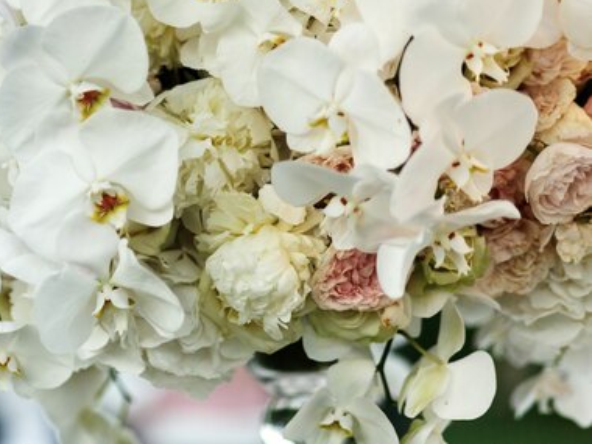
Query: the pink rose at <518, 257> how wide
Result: 0.05 m
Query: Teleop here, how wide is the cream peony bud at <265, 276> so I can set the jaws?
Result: 0.06 m
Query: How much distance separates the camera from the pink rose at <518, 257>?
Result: 1.34 m
